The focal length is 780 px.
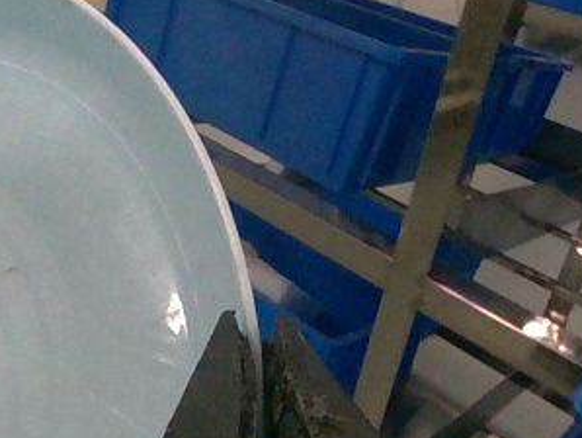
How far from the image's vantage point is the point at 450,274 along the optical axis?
794 mm

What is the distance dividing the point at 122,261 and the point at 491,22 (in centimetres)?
60.3

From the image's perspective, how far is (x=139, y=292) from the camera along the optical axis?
0.411 ft

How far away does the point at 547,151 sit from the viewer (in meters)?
1.437

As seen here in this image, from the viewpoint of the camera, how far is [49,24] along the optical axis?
13.4cm

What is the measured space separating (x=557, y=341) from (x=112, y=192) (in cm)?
66.2

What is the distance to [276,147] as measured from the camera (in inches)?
36.52

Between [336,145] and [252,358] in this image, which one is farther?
[336,145]

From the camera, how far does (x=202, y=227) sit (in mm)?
114

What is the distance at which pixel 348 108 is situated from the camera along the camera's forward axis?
86.3cm

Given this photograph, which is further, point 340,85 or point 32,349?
point 340,85

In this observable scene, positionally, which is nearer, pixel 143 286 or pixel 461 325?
pixel 143 286

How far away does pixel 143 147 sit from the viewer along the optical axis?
0.414 feet

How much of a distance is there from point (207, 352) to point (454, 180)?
0.662 m

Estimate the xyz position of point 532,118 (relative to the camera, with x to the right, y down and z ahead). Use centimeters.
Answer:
(39.3, -16.9, 136.0)

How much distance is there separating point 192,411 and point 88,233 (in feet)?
0.194

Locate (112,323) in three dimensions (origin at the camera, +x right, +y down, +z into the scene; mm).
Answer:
(-29, 17, 126)
